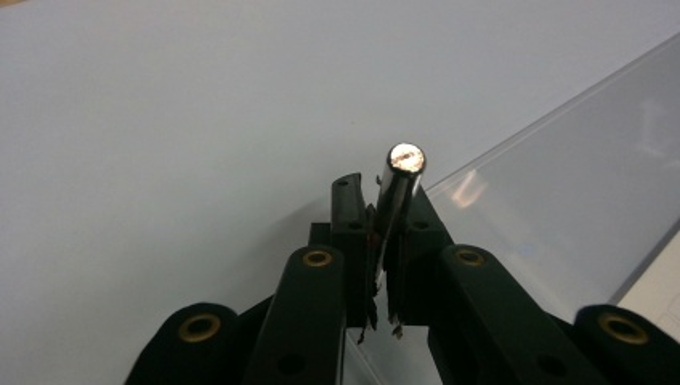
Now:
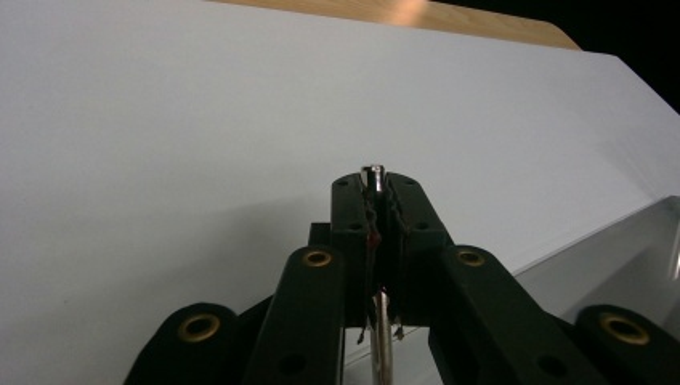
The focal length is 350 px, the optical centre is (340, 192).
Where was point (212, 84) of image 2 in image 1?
[161, 38]
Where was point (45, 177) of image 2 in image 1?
[43, 150]
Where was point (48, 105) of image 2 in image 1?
[33, 98]
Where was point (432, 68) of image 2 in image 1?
out of view
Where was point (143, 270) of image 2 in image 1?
[129, 197]
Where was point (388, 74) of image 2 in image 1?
out of view
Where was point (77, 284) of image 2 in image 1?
[82, 218]
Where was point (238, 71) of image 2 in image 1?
[183, 19]
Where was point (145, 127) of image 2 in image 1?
[110, 91]
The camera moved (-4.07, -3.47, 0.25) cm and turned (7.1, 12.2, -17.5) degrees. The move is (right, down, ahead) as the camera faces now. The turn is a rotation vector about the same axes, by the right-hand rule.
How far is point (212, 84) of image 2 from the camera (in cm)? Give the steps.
In image 1: (161, 38)
Lens distortion: small
With the camera's turn undone = (161, 38) rotated by (-7.1, -12.2, 17.5) degrees = (125, 11)
Shift in x = 125 − 212 = -87 px
Pixels from centre = 125 − 340 = -215 px
Depth = (focal length × move right − pixels from centre × move ahead) ÷ shift = (350 × (-4.07) − (-215) × 0.25) ÷ (-87) = (-1424.5 − (-53.75)) ÷ (-87) = -1370.75 ÷ (-87) = 15.8 cm
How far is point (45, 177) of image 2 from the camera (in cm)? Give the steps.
In image 1: (43, 150)
Lens distortion: small
With the camera's turn undone = (43, 150) rotated by (-7.1, -12.2, 17.5) degrees = (-75, 70)
Shift in x = -75 − 45 = -120 px
Pixels from centre = -75 − 340 = -415 px
Depth = (focal length × move right − pixels from centre × move ahead) ÷ shift = (350 × (-4.07) − (-415) × 0.25) ÷ (-120) = (-1424.5 − (-103.75)) ÷ (-120) = -1320.75 ÷ (-120) = 11.0 cm
